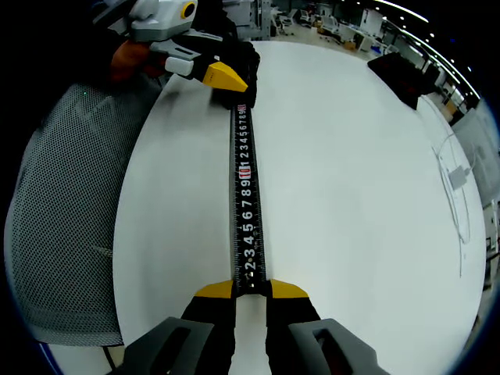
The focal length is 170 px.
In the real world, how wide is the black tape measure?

roughly 2.0 centimetres

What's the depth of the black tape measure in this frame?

roughly 11.2 centimetres

